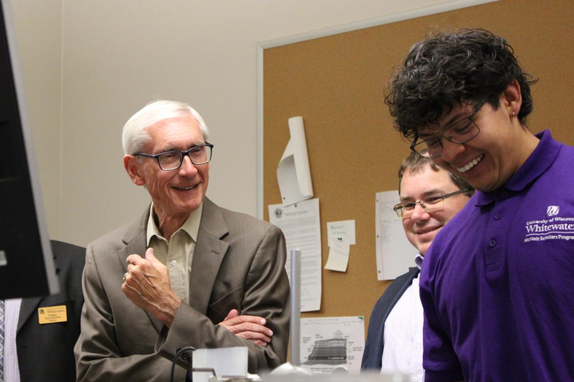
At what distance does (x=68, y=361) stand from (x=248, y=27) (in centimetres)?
193

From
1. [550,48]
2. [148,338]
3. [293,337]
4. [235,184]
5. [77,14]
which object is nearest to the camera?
[293,337]

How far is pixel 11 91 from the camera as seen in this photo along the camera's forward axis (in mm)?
937

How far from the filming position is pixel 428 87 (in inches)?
59.5

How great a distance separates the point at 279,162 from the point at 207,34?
917 millimetres

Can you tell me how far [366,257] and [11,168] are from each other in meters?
2.24

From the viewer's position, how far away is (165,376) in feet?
6.24

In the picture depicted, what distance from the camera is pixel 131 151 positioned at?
7.59 feet

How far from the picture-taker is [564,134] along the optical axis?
265cm

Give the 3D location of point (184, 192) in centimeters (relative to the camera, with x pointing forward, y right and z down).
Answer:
(220, -34, 0)

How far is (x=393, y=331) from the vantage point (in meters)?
2.10

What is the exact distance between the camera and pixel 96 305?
214 cm

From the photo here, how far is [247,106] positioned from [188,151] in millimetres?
1312

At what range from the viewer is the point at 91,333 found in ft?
6.79

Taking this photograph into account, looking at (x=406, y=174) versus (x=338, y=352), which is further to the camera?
(x=338, y=352)

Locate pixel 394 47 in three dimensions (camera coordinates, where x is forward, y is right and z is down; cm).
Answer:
(306, 50, -66)

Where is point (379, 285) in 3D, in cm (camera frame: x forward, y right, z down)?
(300, 42, 42)

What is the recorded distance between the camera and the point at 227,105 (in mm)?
3553

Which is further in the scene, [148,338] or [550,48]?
[550,48]

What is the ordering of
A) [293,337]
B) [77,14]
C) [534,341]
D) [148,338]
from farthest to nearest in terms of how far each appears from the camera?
[77,14], [148,338], [534,341], [293,337]

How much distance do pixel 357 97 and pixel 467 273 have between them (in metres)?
1.74

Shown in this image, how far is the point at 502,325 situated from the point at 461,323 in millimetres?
124

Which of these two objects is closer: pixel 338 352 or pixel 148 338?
pixel 148 338
